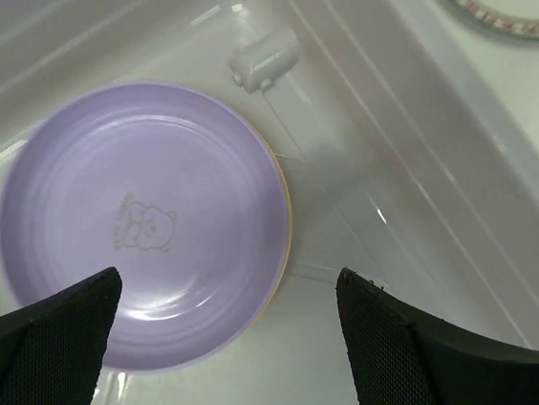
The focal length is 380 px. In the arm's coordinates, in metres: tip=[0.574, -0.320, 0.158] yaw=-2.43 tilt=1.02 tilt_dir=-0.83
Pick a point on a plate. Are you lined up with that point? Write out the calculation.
Plate: at (146, 181)
Where the gripper would land if it went straight down: (241, 279)
Offset right in the picture ≈ -0.072 m
Offset up in the picture ≈ 0.073 m
Picture right, in the arm's axes = (cos(yaw), sin(yaw)) = (cos(-2.43), sin(-2.43)) = (-0.757, -0.653)
Picture up, in the arm's axes = (-sin(yaw), cos(yaw)) = (0.653, -0.757)
Move = offset right × picture right + offset up × picture up = -0.072 × (-0.757, -0.653) + 0.073 × (0.653, -0.757) = (0.102, -0.008) m
New position = tip + move = (0.574, -0.320) + (0.102, -0.008) = (0.676, -0.328) m
Distance to move = √(0.102² + (-0.008)²) = 0.102 m
Lined up (within 0.02 m)? 0.102 ≥ 0.02, so no
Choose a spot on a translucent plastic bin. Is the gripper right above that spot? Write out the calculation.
Translucent plastic bin: at (411, 193)
Where the gripper would land if it went straight down: (241, 279)
Offset right in the picture ≈ 0.116 m
Offset up in the picture ≈ 0.058 m
Picture right, in the arm's axes = (cos(yaw), sin(yaw)) = (cos(-2.43), sin(-2.43)) = (-0.757, -0.653)
Picture up, in the arm's axes = (-sin(yaw), cos(yaw)) = (0.653, -0.757)
Move = offset right × picture right + offset up × picture up = 0.116 × (-0.757, -0.653) + 0.058 × (0.653, -0.757) = (-0.050, -0.120) m
New position = tip + move = (0.574, -0.320) + (-0.050, -0.120) = (0.524, -0.440) m
Distance to move = √((-0.050)² + (-0.120)²) = 0.130 m
Lined up (within 0.02 m)? 0.130 ≥ 0.02, so no
